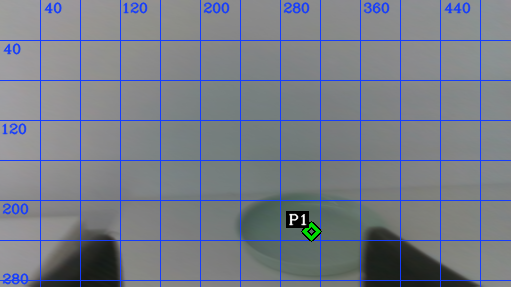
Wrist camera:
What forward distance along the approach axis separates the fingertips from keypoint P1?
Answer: 348 millimetres
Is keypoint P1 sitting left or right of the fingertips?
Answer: right
